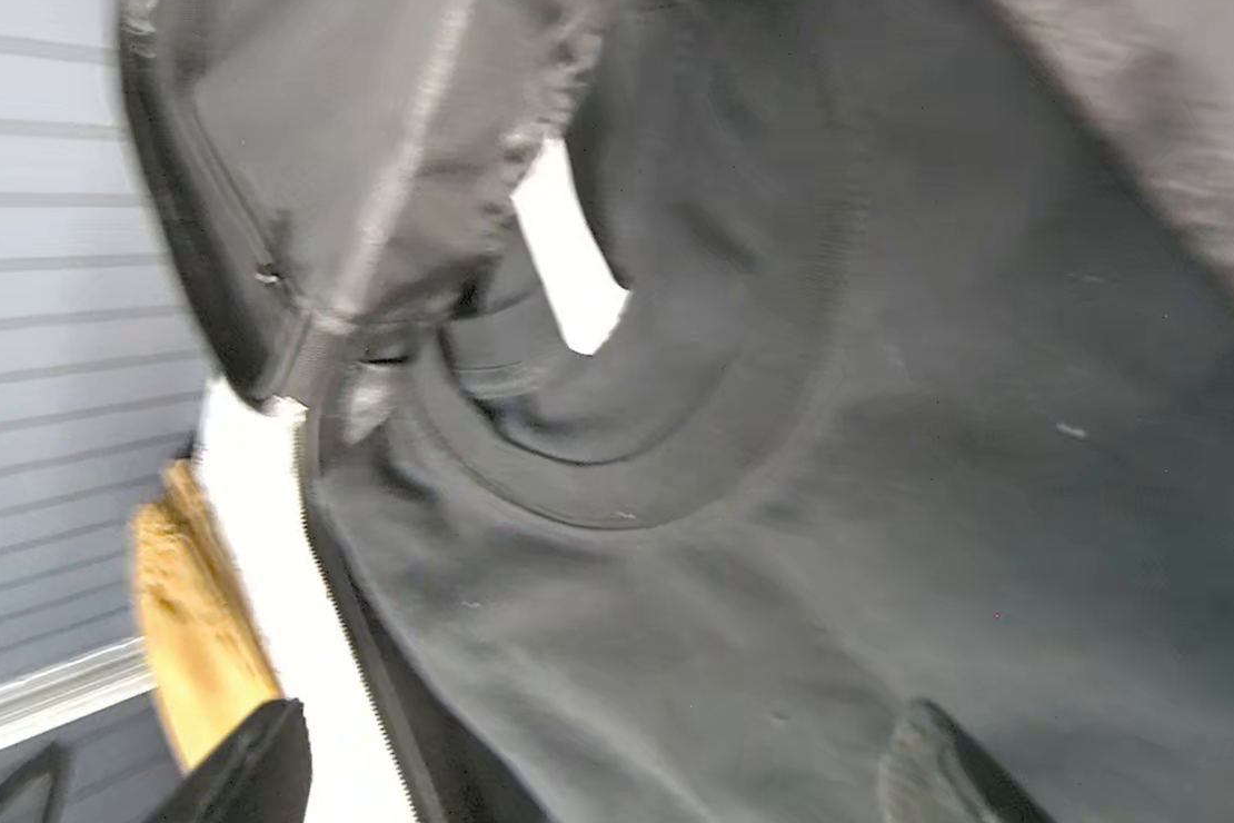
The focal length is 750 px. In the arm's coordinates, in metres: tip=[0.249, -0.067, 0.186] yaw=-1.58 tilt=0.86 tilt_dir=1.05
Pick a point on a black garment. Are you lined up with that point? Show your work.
Black garment: pixel (1013, 532)
Going straight down, the gripper lands at: (892, 546)
Error right in the picture ≈ 0.024 m
Error up in the picture ≈ 0.009 m
Picture right, in the arm's axes = (cos(yaw), sin(yaw)) = (cos(-1.58), sin(-1.58)) = (-0.009, -1.000)
Picture up, in the arm's axes = (-sin(yaw), cos(yaw)) = (1.000, -0.009)
Move = error right · picture right + error up · picture up = 0.024 · (-0.009, -1.000) + 0.009 · (1.000, -0.009) = (0.009, -0.024) m
New position = tip + move = (0.249, -0.067) + (0.009, -0.024) = (0.258, -0.091) m
Distance to move = √(0.009² + (-0.024)²) = 0.026 m
Lined up (within 0.02 m)? 0.026 ≥ 0.02, so no
